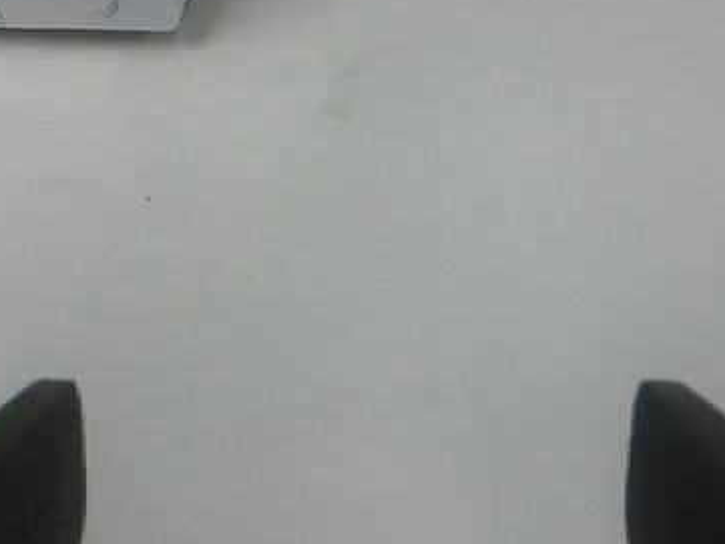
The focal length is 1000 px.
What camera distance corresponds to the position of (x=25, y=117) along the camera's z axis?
500 mm

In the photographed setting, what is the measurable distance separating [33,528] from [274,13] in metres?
0.474

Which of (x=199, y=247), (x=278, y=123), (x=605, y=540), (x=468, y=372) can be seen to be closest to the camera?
(x=605, y=540)

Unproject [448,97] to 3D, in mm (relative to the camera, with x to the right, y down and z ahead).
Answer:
(44, -89, 502)

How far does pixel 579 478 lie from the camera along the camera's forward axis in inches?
14.83

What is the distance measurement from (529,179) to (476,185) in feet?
0.082

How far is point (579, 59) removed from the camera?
0.519m

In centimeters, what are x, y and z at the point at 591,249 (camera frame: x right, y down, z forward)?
(10.0, -1.0, 44.1)

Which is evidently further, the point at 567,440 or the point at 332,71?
the point at 332,71

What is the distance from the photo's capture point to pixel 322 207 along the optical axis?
0.459 m

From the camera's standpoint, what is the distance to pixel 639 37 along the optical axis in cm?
52.8

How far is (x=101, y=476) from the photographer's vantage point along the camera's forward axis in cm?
38.2

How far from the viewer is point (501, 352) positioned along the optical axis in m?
0.410

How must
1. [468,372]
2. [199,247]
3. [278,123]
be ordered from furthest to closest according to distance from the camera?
[278,123] > [199,247] > [468,372]

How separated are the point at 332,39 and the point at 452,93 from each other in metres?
0.076

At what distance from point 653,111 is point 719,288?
10.9 cm

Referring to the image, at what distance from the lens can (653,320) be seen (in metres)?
0.419

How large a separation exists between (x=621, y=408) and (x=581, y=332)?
0.119ft

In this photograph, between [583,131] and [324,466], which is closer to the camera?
[324,466]

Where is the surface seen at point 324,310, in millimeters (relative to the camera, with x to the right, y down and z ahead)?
(-16, 16, 425)

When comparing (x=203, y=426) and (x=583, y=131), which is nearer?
(x=203, y=426)

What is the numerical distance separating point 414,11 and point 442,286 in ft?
0.620

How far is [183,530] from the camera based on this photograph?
1.209 feet
